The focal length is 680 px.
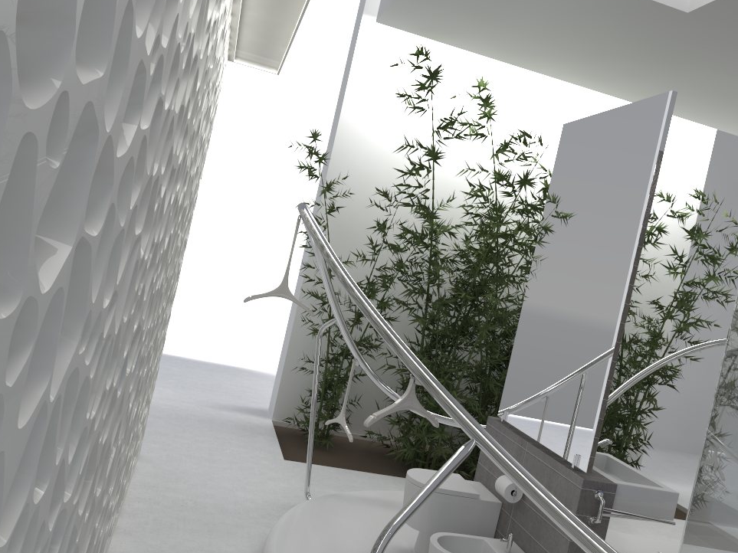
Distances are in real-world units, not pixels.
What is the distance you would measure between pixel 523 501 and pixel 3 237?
369cm

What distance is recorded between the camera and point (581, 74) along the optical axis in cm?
637

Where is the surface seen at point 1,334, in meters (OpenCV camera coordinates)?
(-0.35, 0.05, 0.65)

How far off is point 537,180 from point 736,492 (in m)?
4.05

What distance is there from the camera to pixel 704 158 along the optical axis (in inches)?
320

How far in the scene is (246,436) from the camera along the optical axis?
6.35m

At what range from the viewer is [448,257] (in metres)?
6.93

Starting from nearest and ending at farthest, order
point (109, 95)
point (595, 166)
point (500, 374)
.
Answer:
point (109, 95)
point (595, 166)
point (500, 374)

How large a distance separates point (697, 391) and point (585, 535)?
10234 millimetres

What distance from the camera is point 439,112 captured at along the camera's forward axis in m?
7.36

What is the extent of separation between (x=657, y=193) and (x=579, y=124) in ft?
12.1

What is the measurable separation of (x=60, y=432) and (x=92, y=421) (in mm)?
419

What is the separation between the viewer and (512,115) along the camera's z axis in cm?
755

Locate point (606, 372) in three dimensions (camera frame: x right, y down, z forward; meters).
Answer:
(1.20, 0.49, 3.45)

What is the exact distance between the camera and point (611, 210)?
372 cm

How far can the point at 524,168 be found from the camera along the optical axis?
25.0 ft

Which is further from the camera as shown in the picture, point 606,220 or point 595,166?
point 595,166

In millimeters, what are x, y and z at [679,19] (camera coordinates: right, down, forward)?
(2210, -1830, 4815)

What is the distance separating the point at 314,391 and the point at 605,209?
245 centimetres

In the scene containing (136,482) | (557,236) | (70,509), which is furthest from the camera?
(136,482)

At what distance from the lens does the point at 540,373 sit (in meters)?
4.08

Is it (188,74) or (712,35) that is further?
(712,35)
